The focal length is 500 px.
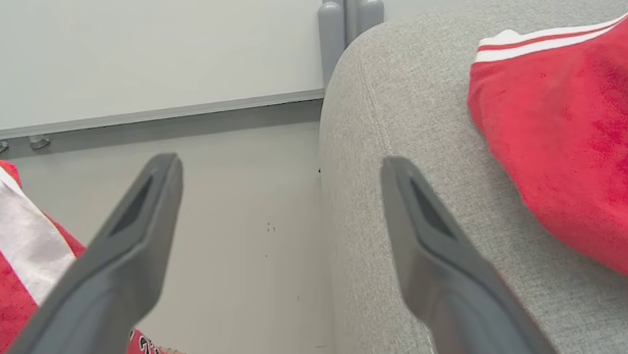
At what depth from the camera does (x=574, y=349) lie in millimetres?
215

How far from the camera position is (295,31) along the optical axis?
31.75 inches

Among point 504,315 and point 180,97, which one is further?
point 180,97

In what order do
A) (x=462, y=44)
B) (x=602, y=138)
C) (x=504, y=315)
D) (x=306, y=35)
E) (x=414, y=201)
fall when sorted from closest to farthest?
(x=504, y=315)
(x=414, y=201)
(x=602, y=138)
(x=462, y=44)
(x=306, y=35)

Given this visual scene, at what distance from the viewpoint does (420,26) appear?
1.461 ft

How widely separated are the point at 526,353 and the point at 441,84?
316 mm

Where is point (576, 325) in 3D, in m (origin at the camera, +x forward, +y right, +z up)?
(0.221, 0.106, -0.061)

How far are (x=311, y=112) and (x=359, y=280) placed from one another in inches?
26.16

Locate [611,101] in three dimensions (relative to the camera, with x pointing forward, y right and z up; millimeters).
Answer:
(215, 121, 31)

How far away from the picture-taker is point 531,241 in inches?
9.97

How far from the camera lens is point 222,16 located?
775 mm

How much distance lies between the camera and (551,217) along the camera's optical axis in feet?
0.700

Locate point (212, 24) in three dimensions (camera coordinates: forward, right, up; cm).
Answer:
(78.2, -16.7, 24.7)

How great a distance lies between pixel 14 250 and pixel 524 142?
10.49 inches

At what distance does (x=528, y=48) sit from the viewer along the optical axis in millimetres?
279

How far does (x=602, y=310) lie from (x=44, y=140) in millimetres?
973

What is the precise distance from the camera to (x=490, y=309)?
0.249ft

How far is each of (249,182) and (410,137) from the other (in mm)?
512

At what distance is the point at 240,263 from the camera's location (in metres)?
0.699

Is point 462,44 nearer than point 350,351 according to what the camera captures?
No

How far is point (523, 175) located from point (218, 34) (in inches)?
26.06

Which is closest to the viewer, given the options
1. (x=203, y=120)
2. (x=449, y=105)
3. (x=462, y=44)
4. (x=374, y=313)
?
(x=374, y=313)

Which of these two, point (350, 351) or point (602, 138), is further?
point (350, 351)
